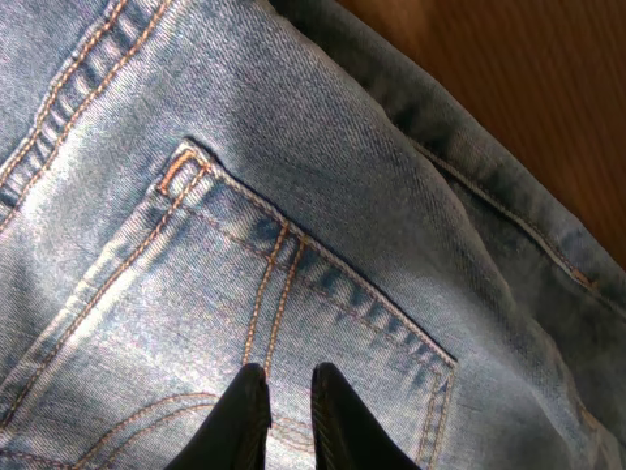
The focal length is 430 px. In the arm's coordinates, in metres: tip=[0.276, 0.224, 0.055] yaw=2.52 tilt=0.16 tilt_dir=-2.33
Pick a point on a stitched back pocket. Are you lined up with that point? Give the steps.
Stitched back pocket: pixel (260, 287)
Spot straight below the gripper: (285, 325)
Gap right in the image ≈ -0.007 m
Gap up in the image ≈ 0.013 m
Image right, in the arm's axes = (cos(yaw), sin(yaw)) = (cos(2.52), sin(2.52)) = (-0.813, 0.582)
Image up, in the arm's axes = (-sin(yaw), cos(yaw)) = (-0.582, -0.813)
Move = gap right × image right + gap up × image up = -0.007 × (-0.813, 0.582) + 0.013 × (-0.582, -0.813) = (-0.002, -0.015) m
New position = tip + move = (0.276, 0.224) + (-0.002, -0.015) = (0.274, 0.209) m
Distance to move = √((-0.002)² + (-0.015)²) = 0.015 m
Lined up (within 0.02 m)? 0.015 < 0.02, so yes
